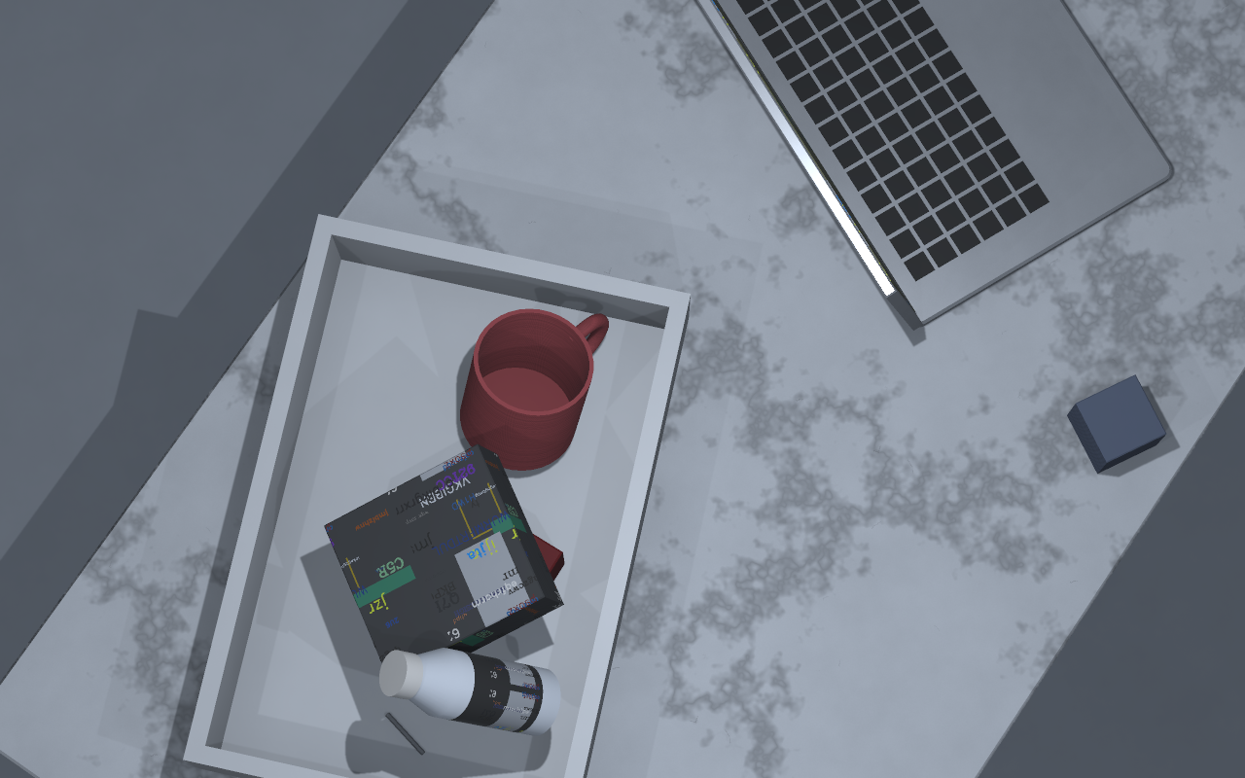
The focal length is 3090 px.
the box @ (444, 559) distance from viewpoint (feet):
7
the laptop @ (944, 131) distance to camera (feet):
7
the block @ (1116, 424)–the spot at (266, 588) distance (feet):
2
